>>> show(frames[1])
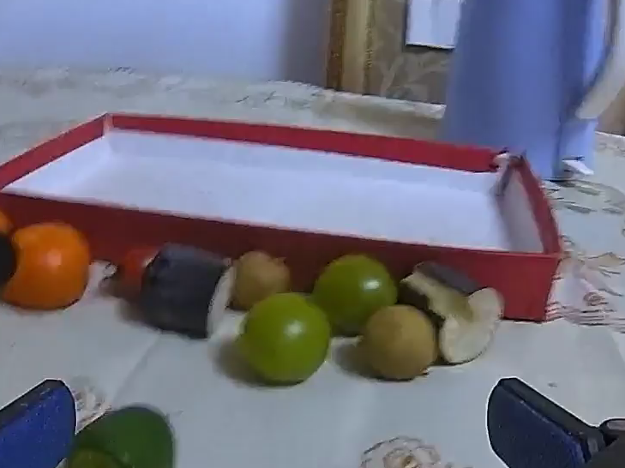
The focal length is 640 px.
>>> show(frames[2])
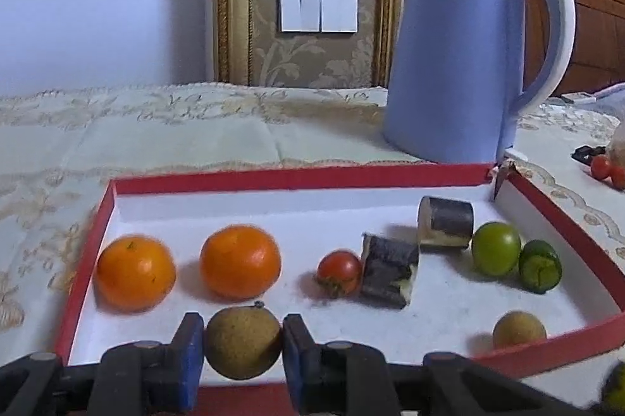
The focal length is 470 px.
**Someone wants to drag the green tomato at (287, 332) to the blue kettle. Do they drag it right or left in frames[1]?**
Right

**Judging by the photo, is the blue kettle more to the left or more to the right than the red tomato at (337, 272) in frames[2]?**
Right

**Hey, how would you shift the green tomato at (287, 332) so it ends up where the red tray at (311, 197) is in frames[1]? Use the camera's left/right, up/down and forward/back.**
1.8cm to the right, then 6.1cm up, then 20.4cm forward

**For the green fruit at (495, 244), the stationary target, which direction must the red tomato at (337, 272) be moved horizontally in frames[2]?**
Right

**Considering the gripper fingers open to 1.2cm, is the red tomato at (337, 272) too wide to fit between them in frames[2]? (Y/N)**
Y

